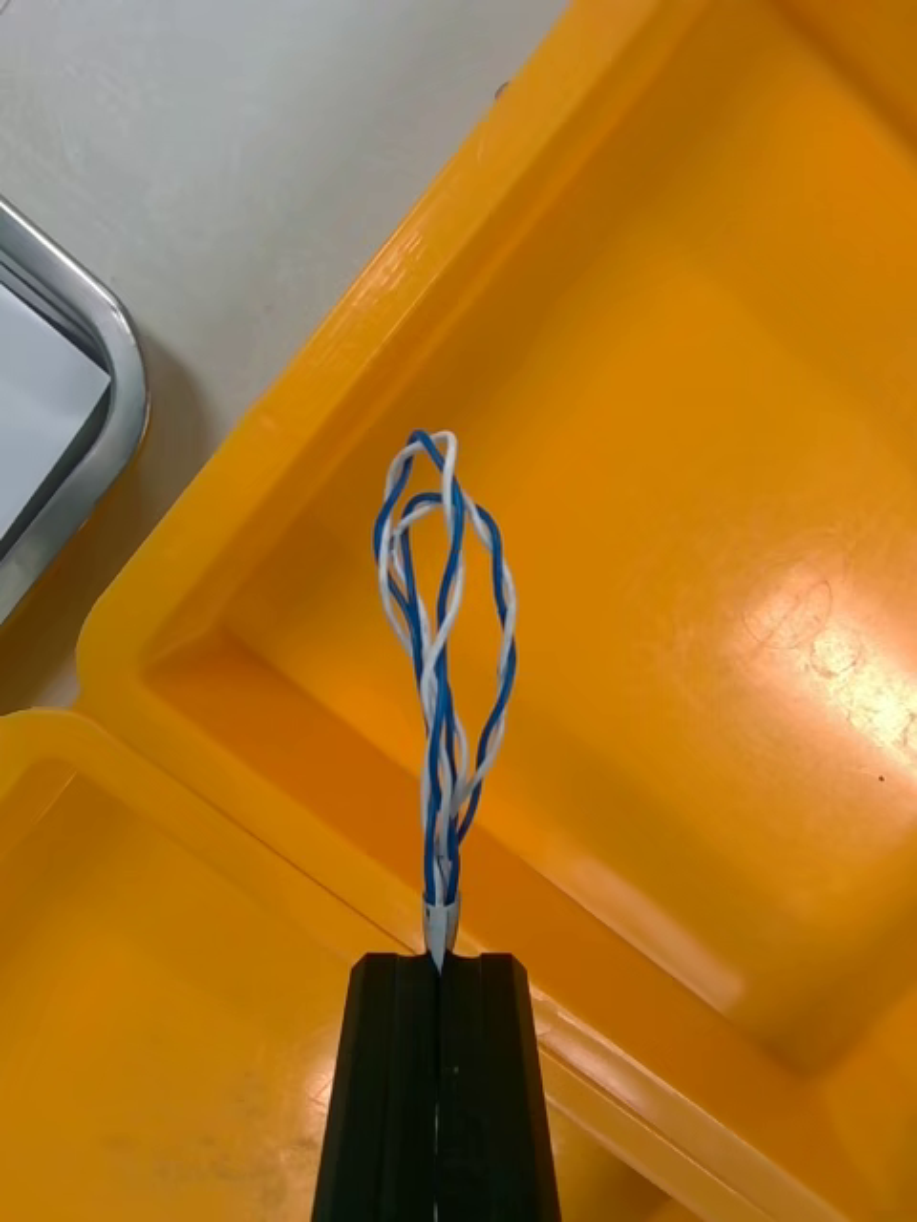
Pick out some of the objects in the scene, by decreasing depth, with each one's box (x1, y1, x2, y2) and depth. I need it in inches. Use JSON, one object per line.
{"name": "yellow plastic tray", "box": [0, 714, 690, 1222], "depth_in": 11.4}
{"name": "yellow plastic tray", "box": [80, 0, 917, 1220], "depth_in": 9.7}
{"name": "silver metal tray", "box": [0, 197, 149, 624], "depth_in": 8.3}

